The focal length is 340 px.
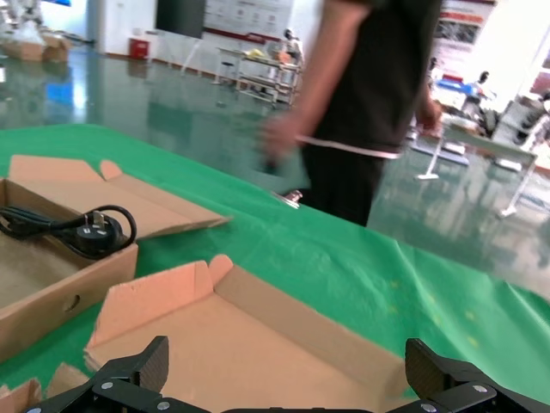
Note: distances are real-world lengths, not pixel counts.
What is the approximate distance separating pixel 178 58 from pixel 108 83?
6.091 ft

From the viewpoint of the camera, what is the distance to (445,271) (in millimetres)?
589

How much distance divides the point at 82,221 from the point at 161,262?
117 millimetres

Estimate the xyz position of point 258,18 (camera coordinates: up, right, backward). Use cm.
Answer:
(324.2, -31.8, -571.6)

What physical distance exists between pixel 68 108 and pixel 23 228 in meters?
3.769

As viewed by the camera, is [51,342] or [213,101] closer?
[51,342]

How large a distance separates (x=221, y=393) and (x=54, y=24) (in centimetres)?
693.0

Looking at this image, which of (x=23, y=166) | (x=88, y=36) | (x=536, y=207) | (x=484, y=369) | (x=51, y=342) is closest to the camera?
(x=51, y=342)

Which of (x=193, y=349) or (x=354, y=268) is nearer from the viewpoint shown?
(x=193, y=349)

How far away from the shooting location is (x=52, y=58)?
17.144 feet

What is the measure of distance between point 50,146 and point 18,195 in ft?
0.975

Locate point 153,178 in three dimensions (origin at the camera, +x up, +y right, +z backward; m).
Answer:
(0.061, -0.252, -0.687)

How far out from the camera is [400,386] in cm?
33.6

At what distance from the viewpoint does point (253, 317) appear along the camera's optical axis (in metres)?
0.401

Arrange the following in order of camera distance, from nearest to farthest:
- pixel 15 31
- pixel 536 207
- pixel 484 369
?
pixel 484 369 < pixel 536 207 < pixel 15 31

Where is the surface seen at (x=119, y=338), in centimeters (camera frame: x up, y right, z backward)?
(-11.9, -14.4, -30.6)

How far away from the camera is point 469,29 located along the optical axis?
3970 mm

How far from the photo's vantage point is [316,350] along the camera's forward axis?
0.369 metres

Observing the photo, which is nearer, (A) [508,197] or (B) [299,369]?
(B) [299,369]

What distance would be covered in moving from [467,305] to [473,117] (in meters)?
3.141

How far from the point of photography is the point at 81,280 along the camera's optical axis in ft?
1.101

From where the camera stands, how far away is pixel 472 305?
1.691 ft

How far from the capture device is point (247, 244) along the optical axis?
0.542 m
